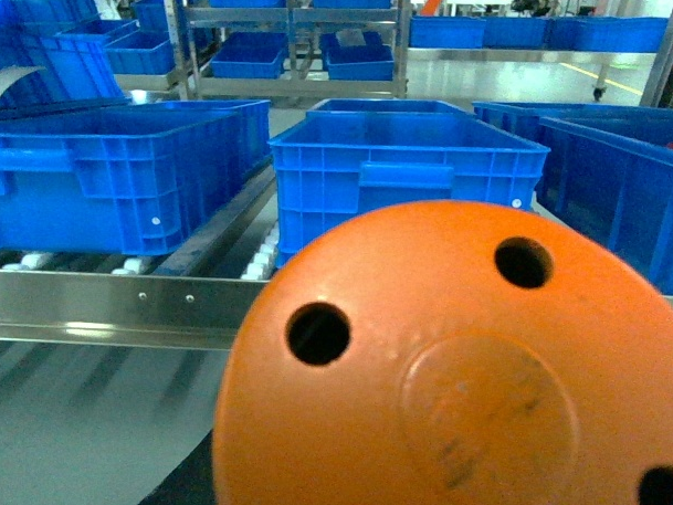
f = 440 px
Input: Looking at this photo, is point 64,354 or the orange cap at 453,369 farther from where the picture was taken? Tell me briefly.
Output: Point 64,354 is further.
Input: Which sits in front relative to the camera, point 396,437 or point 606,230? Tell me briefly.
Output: It's point 396,437.
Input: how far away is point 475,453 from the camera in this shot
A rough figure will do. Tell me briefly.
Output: 62 mm, roughly.
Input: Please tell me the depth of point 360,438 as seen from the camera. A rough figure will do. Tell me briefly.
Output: Point 360,438 sits about 64 mm away.
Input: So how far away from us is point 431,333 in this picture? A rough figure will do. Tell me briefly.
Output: 70 mm, roughly.
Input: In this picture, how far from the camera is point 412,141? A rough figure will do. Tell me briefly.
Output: It's 909 mm away.
